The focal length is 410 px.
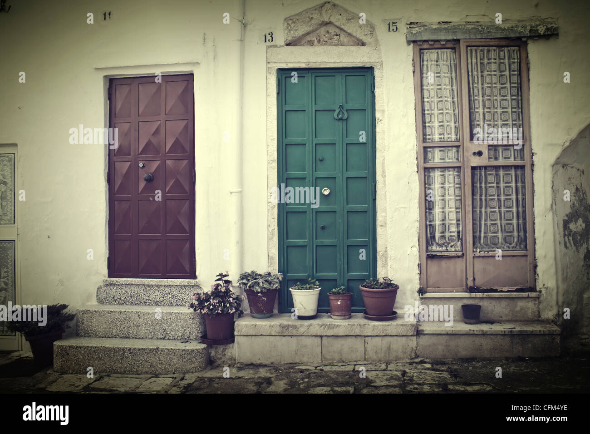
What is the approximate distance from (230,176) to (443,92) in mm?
2753

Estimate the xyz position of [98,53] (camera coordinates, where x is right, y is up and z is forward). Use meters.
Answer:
(-2.45, 2.04, 5.12)

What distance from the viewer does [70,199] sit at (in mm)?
5164

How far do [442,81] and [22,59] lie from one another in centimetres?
528

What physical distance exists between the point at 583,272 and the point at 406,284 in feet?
6.83

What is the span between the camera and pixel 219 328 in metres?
4.54

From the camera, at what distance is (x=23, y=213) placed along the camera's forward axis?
5.22 meters

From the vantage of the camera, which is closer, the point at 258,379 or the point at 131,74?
the point at 258,379

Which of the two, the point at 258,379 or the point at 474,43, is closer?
the point at 258,379

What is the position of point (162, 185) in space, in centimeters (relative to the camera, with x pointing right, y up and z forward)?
(-166, 39, 511)

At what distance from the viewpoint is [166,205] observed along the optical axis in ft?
16.8

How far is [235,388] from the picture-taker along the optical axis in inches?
153

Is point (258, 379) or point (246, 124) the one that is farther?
point (246, 124)

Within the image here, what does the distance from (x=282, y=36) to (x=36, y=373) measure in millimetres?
4797

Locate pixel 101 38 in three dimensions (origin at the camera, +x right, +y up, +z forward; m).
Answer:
(-2.41, 2.23, 5.12)

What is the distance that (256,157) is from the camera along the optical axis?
4.98 meters

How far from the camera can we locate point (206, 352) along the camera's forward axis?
14.7 ft

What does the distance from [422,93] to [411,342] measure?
2909mm

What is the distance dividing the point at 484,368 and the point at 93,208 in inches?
192

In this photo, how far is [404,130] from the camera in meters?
4.90

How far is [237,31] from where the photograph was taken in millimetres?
4898
